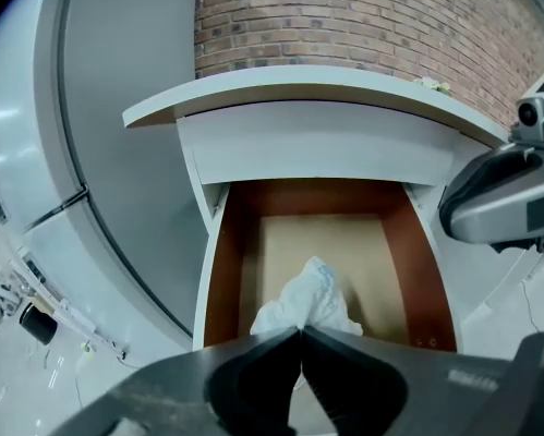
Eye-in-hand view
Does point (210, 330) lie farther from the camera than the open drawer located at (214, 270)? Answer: No
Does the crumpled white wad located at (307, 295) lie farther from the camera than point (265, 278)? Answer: No
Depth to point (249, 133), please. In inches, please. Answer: About 6.2 in from the camera.
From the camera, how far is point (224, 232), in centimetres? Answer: 22.2 cm, roughly.
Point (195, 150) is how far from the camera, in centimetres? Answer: Close to 17.1 cm.
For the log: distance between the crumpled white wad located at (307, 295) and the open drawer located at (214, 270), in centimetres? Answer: Straight line: 12.2 cm.
